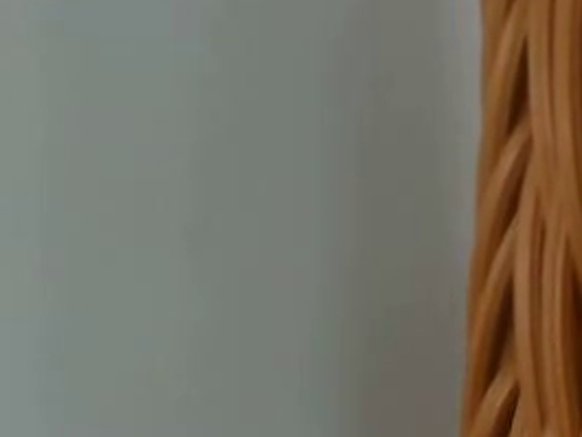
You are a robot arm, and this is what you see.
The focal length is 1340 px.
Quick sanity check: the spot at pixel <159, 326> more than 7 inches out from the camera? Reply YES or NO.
YES

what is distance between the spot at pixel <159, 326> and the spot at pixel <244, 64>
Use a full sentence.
In the real scene, the spot at pixel <159, 326> and the spot at pixel <244, 64> are separated by 2.8 inches, point to point.

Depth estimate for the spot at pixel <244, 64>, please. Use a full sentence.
The camera sees the spot at pixel <244, 64> at a depth of 13.5 inches.

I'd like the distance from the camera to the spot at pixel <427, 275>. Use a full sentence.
The spot at pixel <427, 275> sits 14.1 inches from the camera.

